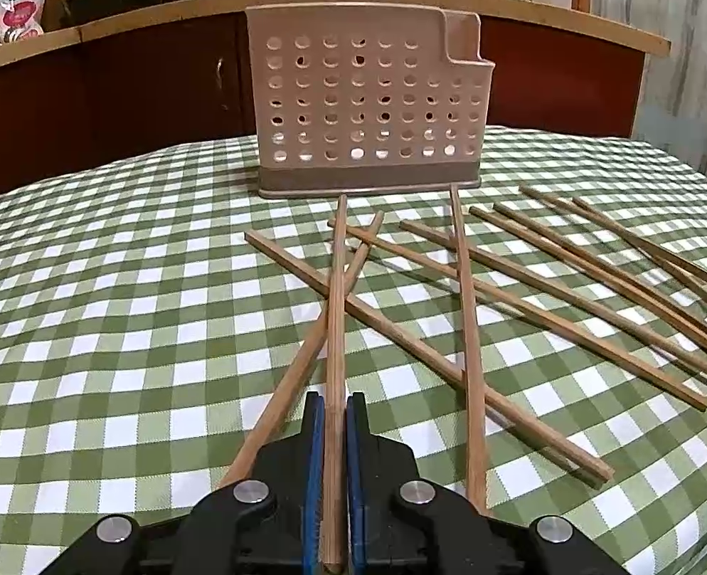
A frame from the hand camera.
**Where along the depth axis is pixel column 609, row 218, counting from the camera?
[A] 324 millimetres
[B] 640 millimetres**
[A]

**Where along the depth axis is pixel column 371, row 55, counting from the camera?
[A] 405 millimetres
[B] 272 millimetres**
[B]

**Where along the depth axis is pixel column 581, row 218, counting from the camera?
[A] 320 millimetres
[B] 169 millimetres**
[A]

